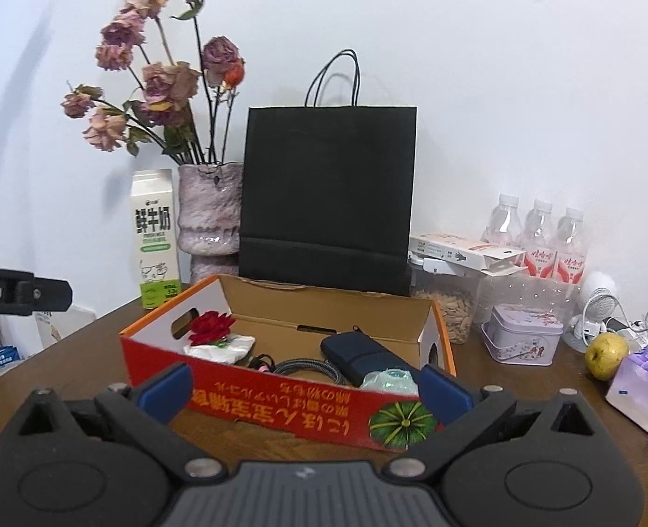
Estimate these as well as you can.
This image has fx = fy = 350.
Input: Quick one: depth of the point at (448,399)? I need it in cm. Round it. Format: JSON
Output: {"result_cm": 11}
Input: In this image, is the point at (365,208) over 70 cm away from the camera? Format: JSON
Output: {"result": false}
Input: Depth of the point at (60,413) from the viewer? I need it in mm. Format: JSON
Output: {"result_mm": 60}
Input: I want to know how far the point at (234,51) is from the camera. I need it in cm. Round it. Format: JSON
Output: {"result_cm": 39}
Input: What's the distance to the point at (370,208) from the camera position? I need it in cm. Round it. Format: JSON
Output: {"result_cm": 45}
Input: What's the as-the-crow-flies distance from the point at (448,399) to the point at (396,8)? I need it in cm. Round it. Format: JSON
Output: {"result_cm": 61}
